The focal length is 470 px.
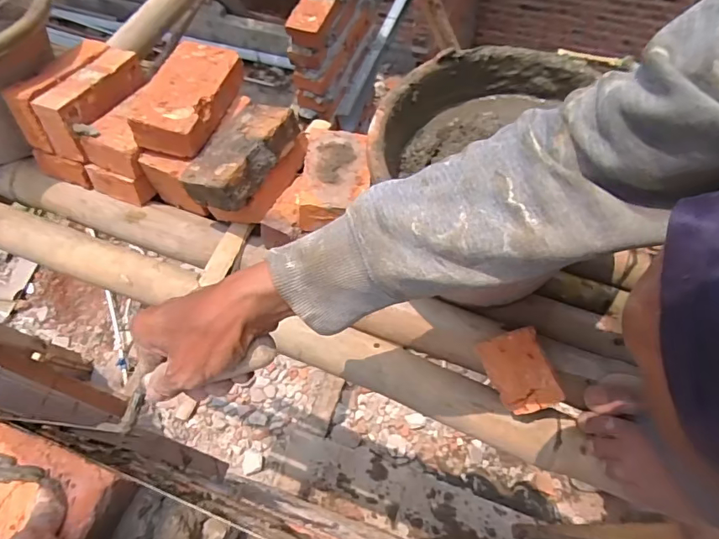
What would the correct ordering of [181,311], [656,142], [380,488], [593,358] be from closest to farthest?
1. [656,142]
2. [181,311]
3. [593,358]
4. [380,488]

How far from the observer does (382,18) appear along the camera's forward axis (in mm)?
1492

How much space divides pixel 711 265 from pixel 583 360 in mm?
414

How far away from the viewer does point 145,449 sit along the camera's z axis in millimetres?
802

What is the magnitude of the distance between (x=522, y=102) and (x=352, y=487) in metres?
2.625

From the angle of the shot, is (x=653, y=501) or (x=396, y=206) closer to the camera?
(x=396, y=206)

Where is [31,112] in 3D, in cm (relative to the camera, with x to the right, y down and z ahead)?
(-40.6, -19.5, 58.5)

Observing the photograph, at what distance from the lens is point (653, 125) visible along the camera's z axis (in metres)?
0.228

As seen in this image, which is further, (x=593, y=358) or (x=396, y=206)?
(x=593, y=358)

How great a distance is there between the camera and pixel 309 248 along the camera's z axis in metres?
0.316

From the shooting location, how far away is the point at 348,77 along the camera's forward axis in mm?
1401

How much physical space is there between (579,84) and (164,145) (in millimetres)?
480

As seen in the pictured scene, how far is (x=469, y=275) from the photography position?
0.960 feet

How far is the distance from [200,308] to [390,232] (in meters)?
0.144

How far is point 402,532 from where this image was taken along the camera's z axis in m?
2.591

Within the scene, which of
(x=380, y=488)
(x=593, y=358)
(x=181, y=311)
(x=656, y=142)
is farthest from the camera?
(x=380, y=488)

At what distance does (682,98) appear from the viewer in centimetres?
21.6

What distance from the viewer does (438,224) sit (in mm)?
284

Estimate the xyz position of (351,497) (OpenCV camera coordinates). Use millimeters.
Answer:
(-46, 1301, 2701)

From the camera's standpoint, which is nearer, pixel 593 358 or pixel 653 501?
pixel 653 501

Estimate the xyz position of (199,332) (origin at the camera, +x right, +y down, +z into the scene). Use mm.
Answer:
(-110, 43, 327)

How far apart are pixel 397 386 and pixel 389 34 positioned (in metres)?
1.362

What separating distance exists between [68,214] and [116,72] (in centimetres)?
20.7
